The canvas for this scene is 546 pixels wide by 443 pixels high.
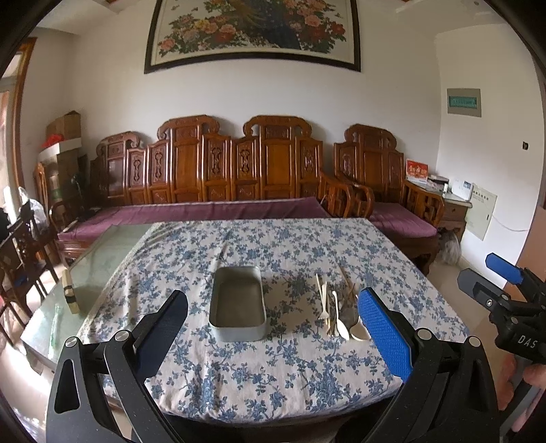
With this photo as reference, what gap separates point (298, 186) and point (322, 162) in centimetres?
27.3

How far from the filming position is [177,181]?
1468mm

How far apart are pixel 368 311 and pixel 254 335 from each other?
1.159 feet

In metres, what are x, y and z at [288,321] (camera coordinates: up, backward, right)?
(-0.208, -0.456, 0.036)

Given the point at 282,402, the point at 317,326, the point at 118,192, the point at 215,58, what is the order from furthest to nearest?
the point at 118,192 → the point at 215,58 → the point at 317,326 → the point at 282,402

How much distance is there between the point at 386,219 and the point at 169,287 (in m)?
1.253

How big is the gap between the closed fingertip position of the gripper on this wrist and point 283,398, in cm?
30.5

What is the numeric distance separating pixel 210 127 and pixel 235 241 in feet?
3.497

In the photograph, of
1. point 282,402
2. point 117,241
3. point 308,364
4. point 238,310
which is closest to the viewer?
point 282,402

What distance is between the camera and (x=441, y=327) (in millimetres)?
381

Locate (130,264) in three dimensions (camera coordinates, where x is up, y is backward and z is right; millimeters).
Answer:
(-115, -607, -499)

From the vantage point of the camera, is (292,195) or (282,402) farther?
(292,195)

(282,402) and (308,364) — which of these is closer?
(282,402)

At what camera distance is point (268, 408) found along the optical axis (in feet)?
0.878

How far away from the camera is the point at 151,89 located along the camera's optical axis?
1.204 metres

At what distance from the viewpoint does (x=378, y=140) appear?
4.877ft

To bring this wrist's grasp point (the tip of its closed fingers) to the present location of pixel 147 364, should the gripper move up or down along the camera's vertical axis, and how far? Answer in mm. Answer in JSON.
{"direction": "down", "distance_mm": 19}

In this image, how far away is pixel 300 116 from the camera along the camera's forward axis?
1.431 meters

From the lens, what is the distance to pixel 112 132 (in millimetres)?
1294

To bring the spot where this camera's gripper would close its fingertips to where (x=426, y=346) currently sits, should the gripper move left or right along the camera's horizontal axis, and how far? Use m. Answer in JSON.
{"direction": "right", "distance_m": 0.060}

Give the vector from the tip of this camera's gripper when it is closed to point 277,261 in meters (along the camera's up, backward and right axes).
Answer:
(-0.062, -0.541, 0.015)

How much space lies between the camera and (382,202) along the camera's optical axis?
1605 millimetres

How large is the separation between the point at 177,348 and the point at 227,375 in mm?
126

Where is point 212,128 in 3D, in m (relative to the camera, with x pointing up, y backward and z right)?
(0.770, -1.389, -0.453)

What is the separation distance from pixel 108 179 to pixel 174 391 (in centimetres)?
186.3

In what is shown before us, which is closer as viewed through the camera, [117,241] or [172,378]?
[172,378]

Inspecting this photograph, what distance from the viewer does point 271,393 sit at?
29.5 cm
